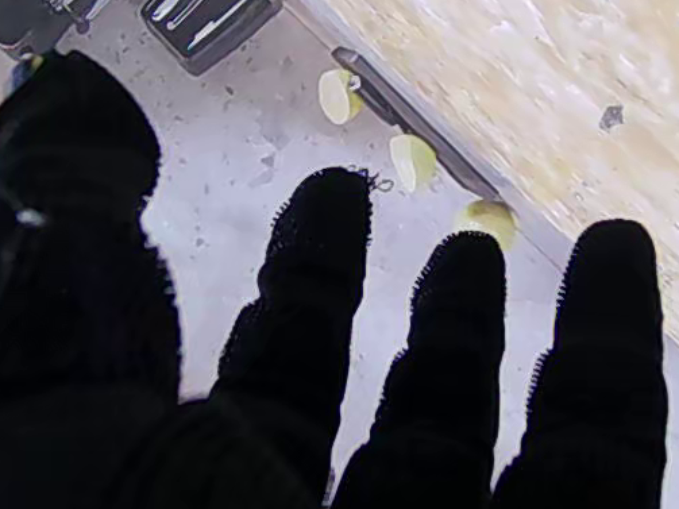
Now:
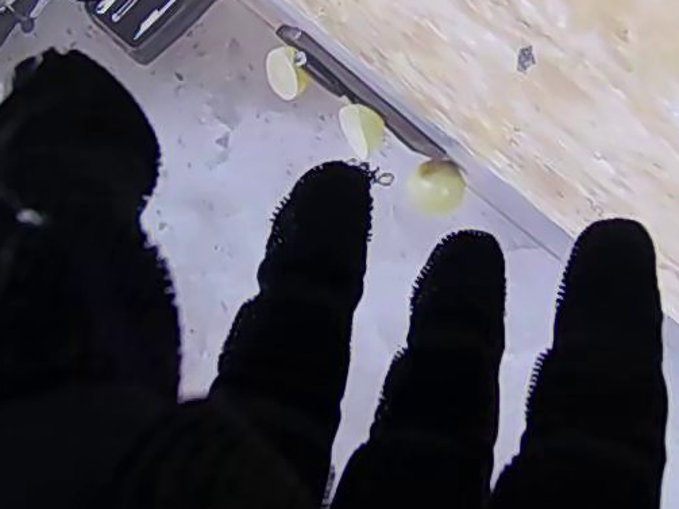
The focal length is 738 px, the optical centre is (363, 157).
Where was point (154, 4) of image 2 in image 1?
[210, 15]
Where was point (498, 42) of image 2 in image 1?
[582, 96]
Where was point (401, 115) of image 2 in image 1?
[455, 150]
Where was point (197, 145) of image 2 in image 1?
[242, 162]
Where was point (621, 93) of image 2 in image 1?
out of view
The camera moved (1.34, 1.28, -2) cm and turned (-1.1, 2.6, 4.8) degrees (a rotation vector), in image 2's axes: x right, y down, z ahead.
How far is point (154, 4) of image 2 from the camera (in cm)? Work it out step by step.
Match in image 1: (210, 15)
Lens distortion: small
With the camera's turn undone = (210, 15) rotated by (1.1, -2.6, -4.8) degrees = (162, 14)
Shift in y = 14 - 4 = 10 px
Pixels from centre = 14 - 157 = -143 px
Depth = (focal length · move down - pixels from centre · move ahead) / shift = (738 · 1.28 - (-143) · (-2)) / 10 = (944.64 - 286) / 10 = 658.64 / 10 = 65.9 cm
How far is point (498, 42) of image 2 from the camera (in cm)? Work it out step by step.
Match in image 1: (582, 96)
Lens distortion: small
With the camera's turn undone = (582, 96) rotated by (1.1, -2.6, -4.8) degrees = (540, 66)
Shift in x = 540 - 498 = 42 px
Pixels from centre = 540 - 363 = 177 px
Depth = (focal length · move right - pixels from centre · move ahead) / shift = (738 · 1.34 - 177 · (-2)) / 42 = (988.92 - (-354)) / 42 = 1342.92 / 42 = 32.0 cm
